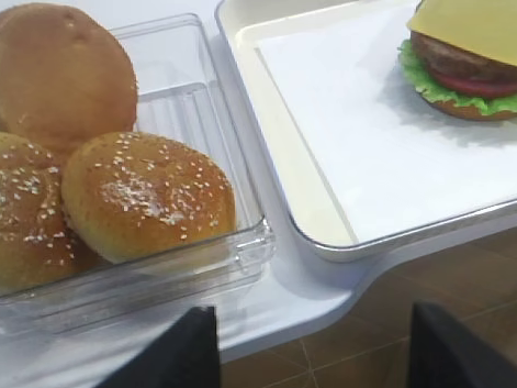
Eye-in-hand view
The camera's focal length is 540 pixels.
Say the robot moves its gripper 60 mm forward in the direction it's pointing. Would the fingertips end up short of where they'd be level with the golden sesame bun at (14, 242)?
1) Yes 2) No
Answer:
1
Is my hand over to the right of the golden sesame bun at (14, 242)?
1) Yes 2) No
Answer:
1
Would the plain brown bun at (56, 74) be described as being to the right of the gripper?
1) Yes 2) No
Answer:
2
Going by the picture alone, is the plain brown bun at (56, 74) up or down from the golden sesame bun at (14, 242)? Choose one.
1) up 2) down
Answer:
1
